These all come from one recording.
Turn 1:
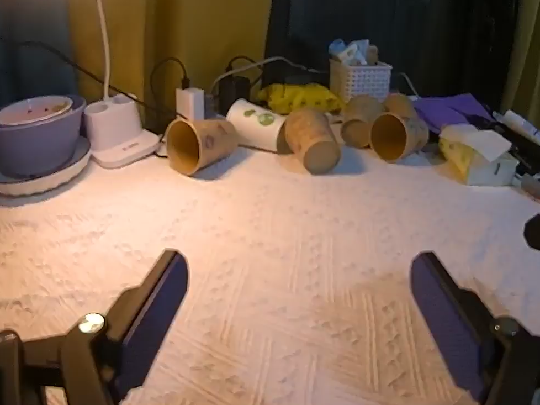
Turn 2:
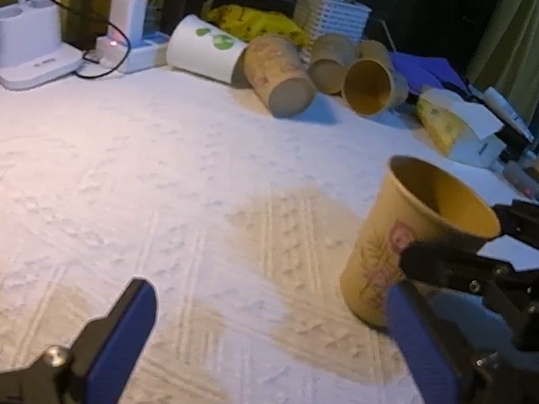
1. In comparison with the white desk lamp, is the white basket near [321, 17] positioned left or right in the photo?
right
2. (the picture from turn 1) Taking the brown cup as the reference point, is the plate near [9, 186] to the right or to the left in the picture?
left
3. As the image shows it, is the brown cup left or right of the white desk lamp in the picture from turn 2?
right
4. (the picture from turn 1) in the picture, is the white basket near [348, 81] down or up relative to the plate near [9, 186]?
up
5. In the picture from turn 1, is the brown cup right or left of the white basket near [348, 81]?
left
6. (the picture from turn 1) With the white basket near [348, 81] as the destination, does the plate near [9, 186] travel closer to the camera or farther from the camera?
farther
